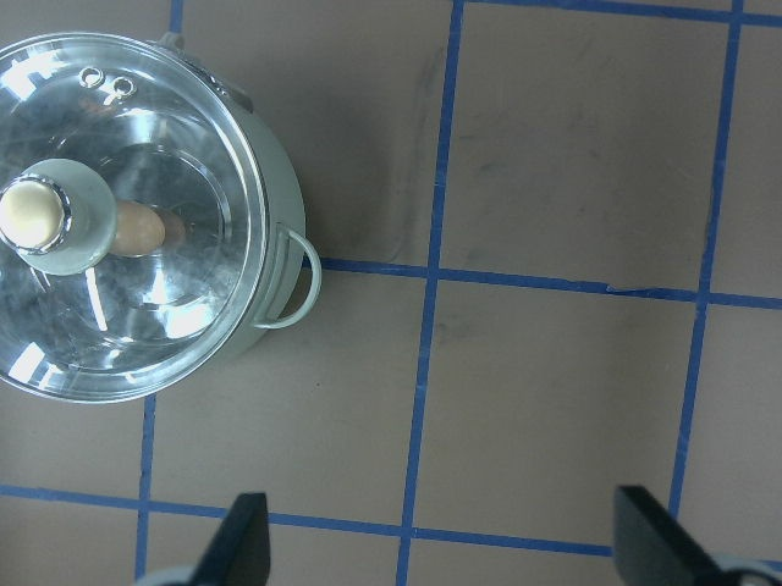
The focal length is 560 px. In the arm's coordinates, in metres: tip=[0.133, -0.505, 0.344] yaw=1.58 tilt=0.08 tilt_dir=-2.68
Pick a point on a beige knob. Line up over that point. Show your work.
Beige knob: at (31, 206)
Where the gripper would land: (422, 350)
Offset right in the image ≈ -0.213 m
Offset up in the image ≈ 0.105 m
Image right, in the arm's axes = (cos(yaw), sin(yaw)) = (cos(1.58), sin(1.58)) = (-0.009, 1.000)
Image up, in the arm's axes = (-sin(yaw), cos(yaw)) = (-1.000, -0.009)
Move = offset right × image right + offset up × image up = -0.213 × (-0.009, 1.000) + 0.105 × (-1.000, -0.009) = (-0.103, -0.214) m
Target = tip + move = (0.133, -0.505) + (-0.103, -0.214) = (0.030, -0.719) m
Distance to move = √((-0.103)² + (-0.214)²) = 0.237 m
Lined up before the move (within 0.02 m)? 0.237 ≥ 0.02, so no
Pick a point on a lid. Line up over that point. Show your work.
Lid: at (135, 210)
Where the gripper would land: (422, 350)
Offset right in the image ≈ -0.209 m
Offset up in the image ≈ 0.116 m
Image right, in the arm's axes = (cos(yaw), sin(yaw)) = (cos(1.58), sin(1.58)) = (-0.009, 1.000)
Image up, in the arm's axes = (-sin(yaw), cos(yaw)) = (-1.000, -0.009)
Move = offset right × image right + offset up × image up = -0.209 × (-0.009, 1.000) + 0.116 × (-1.000, -0.009) = (-0.114, -0.210) m
Target = tip + move = (0.133, -0.505) + (-0.114, -0.210) = (0.019, -0.715) m
Distance to move = √((-0.114)² + (-0.210)²) = 0.239 m
Lined up before the move (within 0.02 m)? 0.239 ≥ 0.02, so no
